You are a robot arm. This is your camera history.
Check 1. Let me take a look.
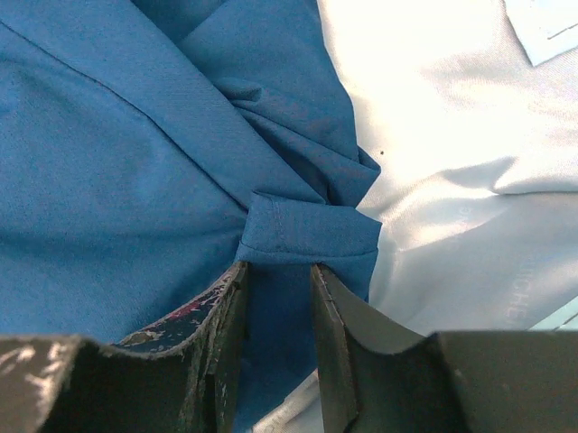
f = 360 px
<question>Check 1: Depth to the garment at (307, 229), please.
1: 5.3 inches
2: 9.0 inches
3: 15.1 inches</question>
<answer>1</answer>
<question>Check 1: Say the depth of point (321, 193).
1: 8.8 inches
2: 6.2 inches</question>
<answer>2</answer>
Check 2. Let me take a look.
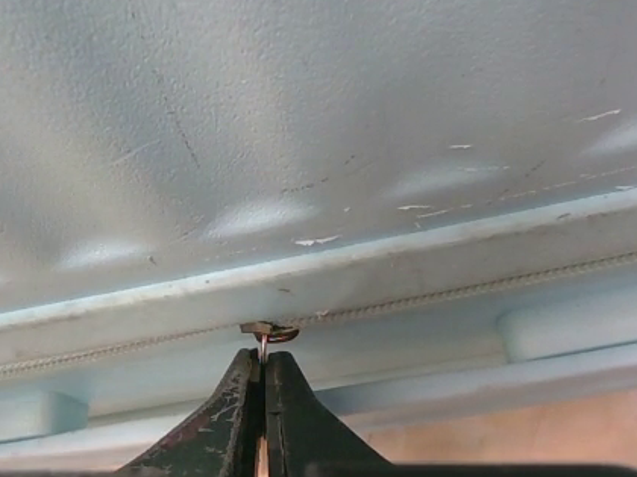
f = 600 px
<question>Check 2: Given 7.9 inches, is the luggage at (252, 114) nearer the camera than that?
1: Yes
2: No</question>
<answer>1</answer>
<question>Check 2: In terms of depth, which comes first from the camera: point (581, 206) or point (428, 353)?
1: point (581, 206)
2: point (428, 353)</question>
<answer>1</answer>
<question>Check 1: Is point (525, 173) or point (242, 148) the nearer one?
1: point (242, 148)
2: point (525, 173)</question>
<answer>1</answer>
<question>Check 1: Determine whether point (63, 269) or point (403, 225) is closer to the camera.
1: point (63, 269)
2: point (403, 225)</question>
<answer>1</answer>
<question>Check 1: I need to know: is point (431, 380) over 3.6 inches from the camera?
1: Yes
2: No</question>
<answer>2</answer>
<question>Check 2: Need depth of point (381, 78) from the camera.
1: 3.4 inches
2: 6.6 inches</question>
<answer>1</answer>
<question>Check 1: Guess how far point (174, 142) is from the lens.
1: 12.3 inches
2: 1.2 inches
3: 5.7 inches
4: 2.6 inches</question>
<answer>3</answer>
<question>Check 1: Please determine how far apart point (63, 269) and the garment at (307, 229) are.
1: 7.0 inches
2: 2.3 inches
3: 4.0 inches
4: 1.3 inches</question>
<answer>3</answer>
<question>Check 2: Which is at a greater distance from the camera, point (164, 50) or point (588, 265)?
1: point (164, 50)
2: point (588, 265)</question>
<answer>2</answer>
